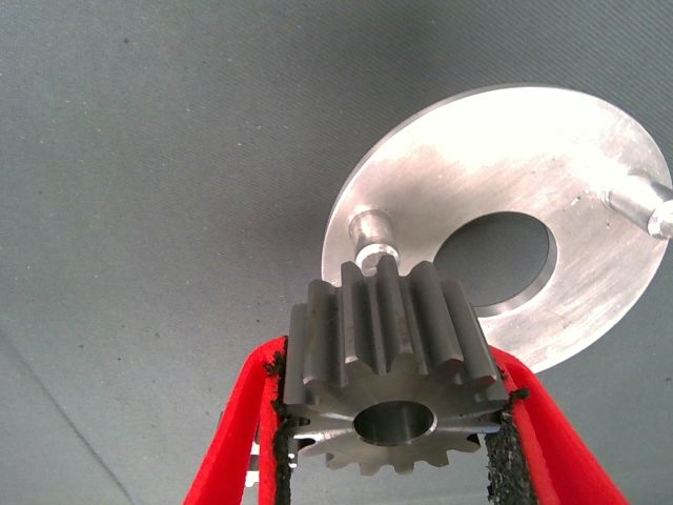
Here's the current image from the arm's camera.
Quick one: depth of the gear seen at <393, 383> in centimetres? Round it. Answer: The camera is 7 cm from the gear seen at <393, 383>.
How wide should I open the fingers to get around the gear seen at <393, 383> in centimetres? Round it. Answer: Something like 4 cm.
